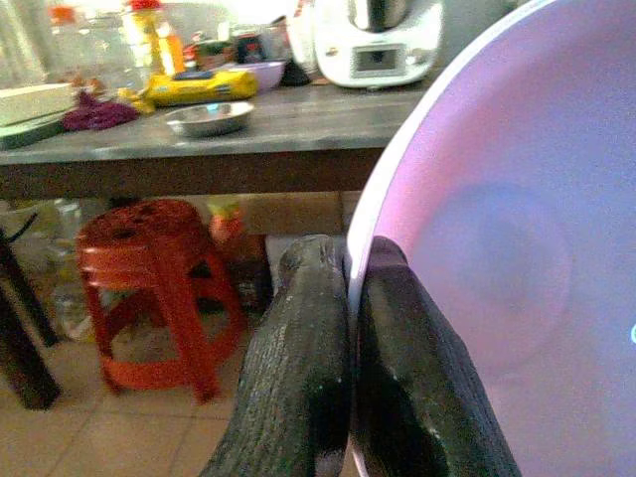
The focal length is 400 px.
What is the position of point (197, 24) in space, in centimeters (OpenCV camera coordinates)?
(-35.2, -60.2, 115.6)

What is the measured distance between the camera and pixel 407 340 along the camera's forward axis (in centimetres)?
6.3

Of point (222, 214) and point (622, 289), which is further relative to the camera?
point (222, 214)

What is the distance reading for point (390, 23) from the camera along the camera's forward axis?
894 mm

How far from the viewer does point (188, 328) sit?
3.139 feet

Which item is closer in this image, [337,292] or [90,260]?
[337,292]

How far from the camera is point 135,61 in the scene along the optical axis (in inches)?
45.21

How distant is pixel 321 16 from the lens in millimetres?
937

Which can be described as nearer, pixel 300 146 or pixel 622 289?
pixel 622 289

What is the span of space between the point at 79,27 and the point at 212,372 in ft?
3.401

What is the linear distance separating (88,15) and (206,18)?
0.326 m

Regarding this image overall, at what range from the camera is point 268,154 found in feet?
1.984

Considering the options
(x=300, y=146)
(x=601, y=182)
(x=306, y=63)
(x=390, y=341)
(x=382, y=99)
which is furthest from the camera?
(x=306, y=63)

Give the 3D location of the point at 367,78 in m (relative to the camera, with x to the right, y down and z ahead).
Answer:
(0.105, -0.340, 0.882)

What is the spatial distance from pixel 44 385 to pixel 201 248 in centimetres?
54.6

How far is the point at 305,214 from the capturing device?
116.3cm

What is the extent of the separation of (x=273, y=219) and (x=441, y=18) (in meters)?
0.660

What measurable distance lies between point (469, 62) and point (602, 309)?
0.107 meters

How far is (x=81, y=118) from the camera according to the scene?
788mm

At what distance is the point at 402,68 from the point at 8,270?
1.189m

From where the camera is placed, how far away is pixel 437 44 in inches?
34.08

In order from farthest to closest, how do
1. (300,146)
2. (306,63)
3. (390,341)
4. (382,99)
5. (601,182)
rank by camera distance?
(306,63) → (382,99) → (300,146) → (601,182) → (390,341)

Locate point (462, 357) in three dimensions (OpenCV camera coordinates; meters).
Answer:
(0.023, 0.020, 0.063)
